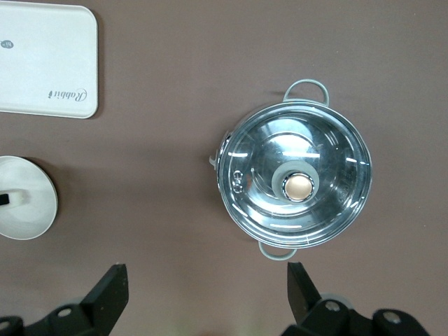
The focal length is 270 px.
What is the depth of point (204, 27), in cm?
52.7
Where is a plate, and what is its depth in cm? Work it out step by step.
Location: (24, 203)
Edges: (29, 160), (29, 239)
Size in the image = 239 − 160 = 79 px
Actual size ≈ 19.0 cm
Distance from the camera = focal length × actual size ÷ size in the image = 270 × 19.0 ÷ 79 = 64.9 cm
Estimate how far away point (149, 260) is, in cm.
63.6
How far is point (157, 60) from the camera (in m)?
0.55
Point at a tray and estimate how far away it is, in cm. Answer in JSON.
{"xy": [42, 60], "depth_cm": 56.5}
